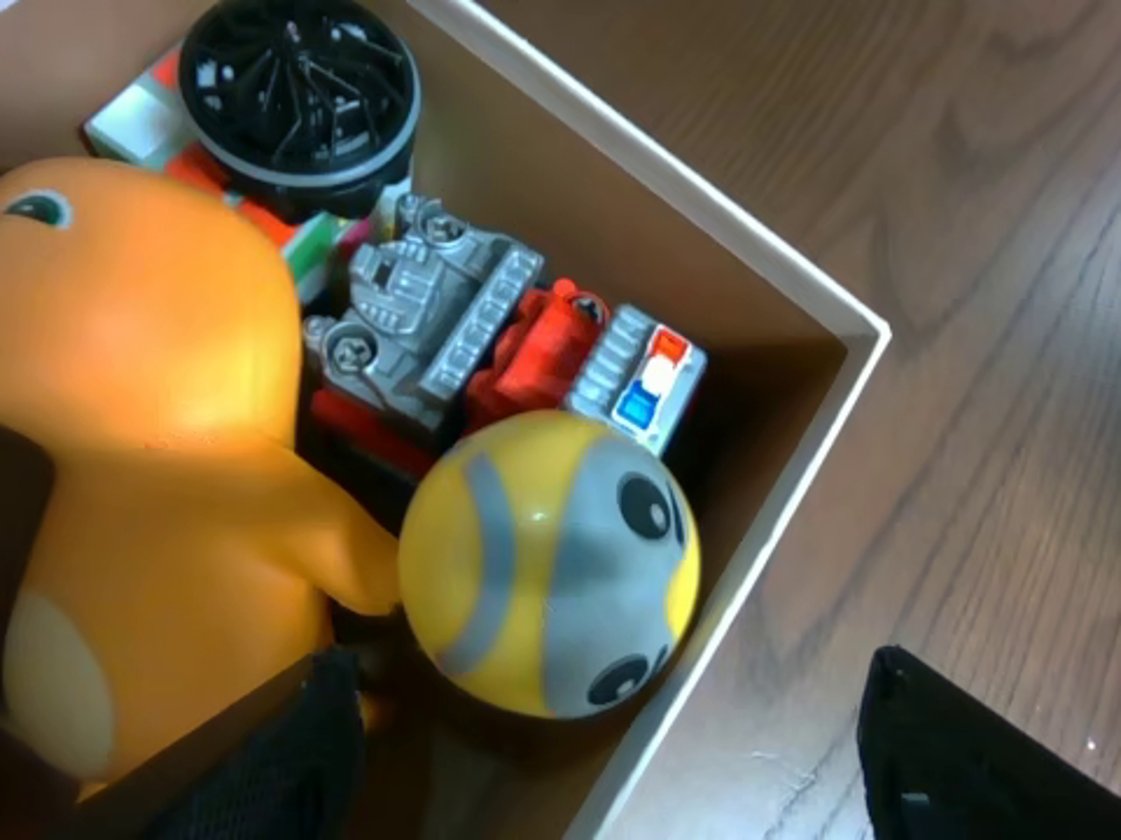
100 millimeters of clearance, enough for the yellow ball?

Yes

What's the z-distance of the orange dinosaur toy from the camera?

142 millimeters

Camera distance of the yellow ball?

130 millimeters

